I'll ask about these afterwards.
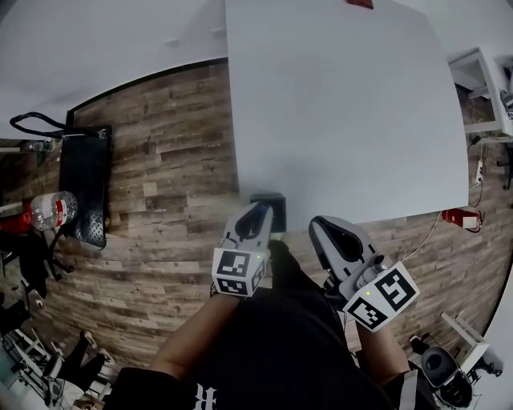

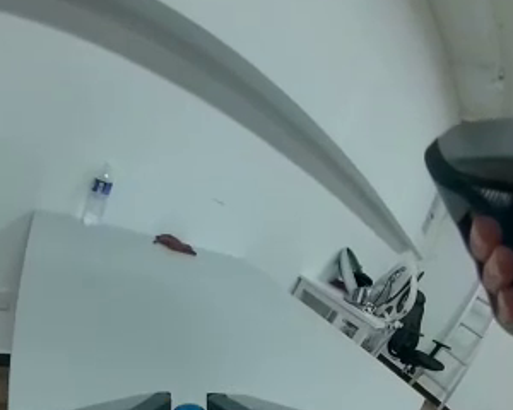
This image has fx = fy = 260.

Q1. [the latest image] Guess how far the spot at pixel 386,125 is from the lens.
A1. around 1529 mm

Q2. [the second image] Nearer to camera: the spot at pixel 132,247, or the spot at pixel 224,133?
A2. the spot at pixel 132,247

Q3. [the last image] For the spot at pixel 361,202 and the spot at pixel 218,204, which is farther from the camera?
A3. the spot at pixel 361,202

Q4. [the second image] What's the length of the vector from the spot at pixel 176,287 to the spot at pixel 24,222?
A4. around 554 mm

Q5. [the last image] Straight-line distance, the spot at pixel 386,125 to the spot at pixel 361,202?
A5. around 542 mm

